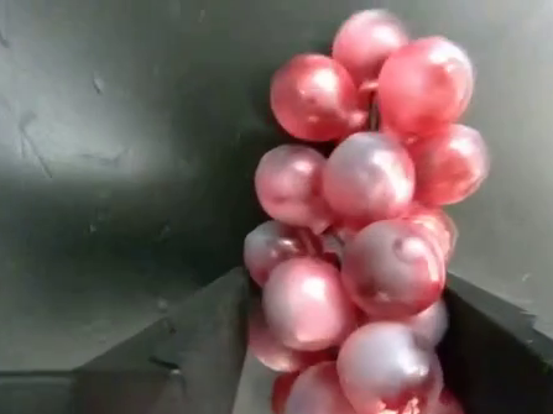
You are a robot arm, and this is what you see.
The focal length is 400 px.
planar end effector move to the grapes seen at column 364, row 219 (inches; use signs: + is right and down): [0, -1]
